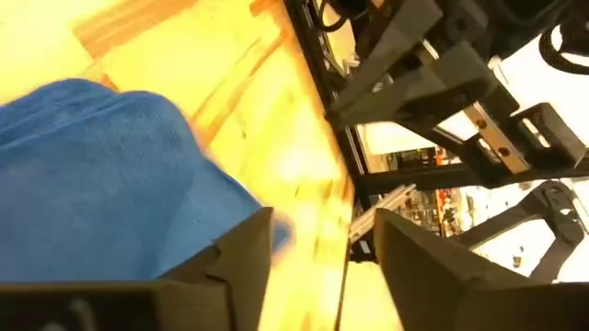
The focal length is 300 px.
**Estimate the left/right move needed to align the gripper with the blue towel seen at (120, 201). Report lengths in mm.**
98 mm left

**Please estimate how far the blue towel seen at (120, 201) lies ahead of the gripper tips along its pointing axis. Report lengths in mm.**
about 35 mm

